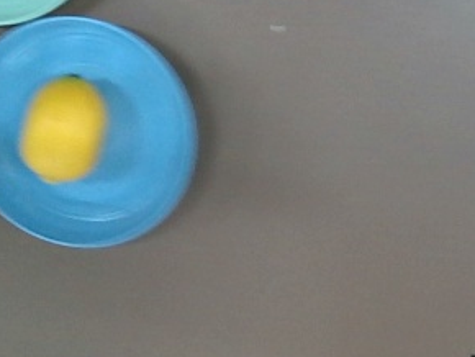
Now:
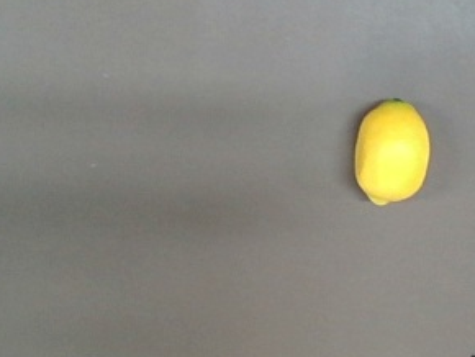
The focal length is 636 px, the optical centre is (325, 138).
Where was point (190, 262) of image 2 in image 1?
[458, 268]
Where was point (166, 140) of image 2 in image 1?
[457, 142]
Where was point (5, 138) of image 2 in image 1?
[294, 122]
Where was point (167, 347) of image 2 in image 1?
[418, 351]
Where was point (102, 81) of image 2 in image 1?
[404, 75]
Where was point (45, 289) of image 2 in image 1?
[306, 278]
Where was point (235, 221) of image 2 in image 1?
out of view
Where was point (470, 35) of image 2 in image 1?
out of view
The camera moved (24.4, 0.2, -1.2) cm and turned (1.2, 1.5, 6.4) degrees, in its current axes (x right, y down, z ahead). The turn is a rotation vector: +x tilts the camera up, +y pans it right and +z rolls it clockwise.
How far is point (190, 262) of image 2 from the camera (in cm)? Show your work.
In image 1: (458, 268)
Lens distortion: small
Corrected for the turn = (458, 268) rotated by (-1.2, -1.5, -6.4) degrees = (456, 266)
Shift in x = 456 - 190 = 266 px
Pixels from centre = 456 - 325 = 131 px
Depth = (focal length * move right - pixels from centre * move ahead) / shift = (636 * 24.4 - 131 * (-1.2)) / 266 = (15518.4 - (-157.2)) / 266 = 15675.6 / 266 = 58.9 cm
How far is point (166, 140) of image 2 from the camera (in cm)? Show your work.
In image 1: (457, 142)
Lens distortion: small
Corrected for the turn = (457, 142) rotated by (-1.2, -1.5, -6.4) degrees = (440, 142)
Shift in x = 440 - 166 = 274 px
Pixels from centre = 440 - 325 = 115 px
Depth = (focal length * move right - pixels from centre * move ahead) / shift = (636 * 24.4 - 115 * (-1.2)) / 274 = (15518.4 - (-138)) / 274 = 15656.4 / 274 = 57.1 cm
